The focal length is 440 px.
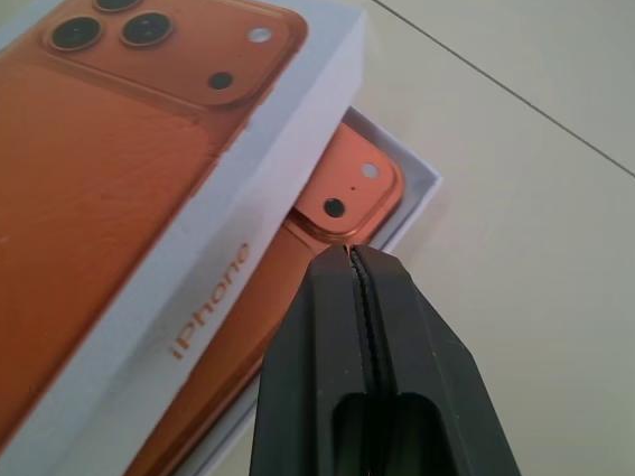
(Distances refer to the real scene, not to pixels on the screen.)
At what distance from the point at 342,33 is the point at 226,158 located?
0.06 metres

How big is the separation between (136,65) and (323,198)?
0.07 m

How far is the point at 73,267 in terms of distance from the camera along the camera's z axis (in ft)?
0.31

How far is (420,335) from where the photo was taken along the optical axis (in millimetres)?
66

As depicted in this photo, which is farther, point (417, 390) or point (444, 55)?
point (444, 55)

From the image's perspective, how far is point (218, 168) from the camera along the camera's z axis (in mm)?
107

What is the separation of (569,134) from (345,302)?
0.714 ft

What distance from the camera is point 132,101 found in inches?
4.65

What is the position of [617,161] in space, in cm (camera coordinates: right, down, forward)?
(15.7, -4.0, 23.1)

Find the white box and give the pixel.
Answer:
(426, 183)

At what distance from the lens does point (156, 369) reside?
9.9cm

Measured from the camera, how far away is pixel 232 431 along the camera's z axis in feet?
0.43

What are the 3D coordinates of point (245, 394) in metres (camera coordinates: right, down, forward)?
(-0.022, 0.048, 0.135)

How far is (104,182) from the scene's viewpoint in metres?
0.10

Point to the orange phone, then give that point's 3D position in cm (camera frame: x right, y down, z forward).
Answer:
(349, 192), at (1.2, -1.7, 16.6)

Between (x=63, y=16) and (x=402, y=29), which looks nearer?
(x=63, y=16)

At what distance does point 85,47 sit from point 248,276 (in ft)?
0.28

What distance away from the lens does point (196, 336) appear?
0.11 meters

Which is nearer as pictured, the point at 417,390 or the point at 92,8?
the point at 417,390
